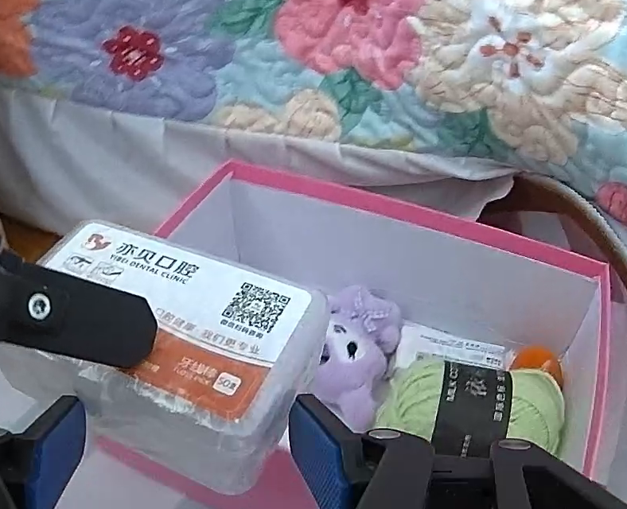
Seen from the camera, the point at x=504, y=475 lies at a depth of 84 mm.
In camera coordinates, the point at x=232, y=203 has a depth of 459 mm.
Between the point at x=520, y=343 and the point at x=79, y=373, the more distant from the lens is the point at x=520, y=343.
Taking depth into account, the point at x=232, y=203 and the point at x=504, y=475 are 393 mm apart.
As far as I can tell, the point at x=270, y=24 is 446 mm from the camera.
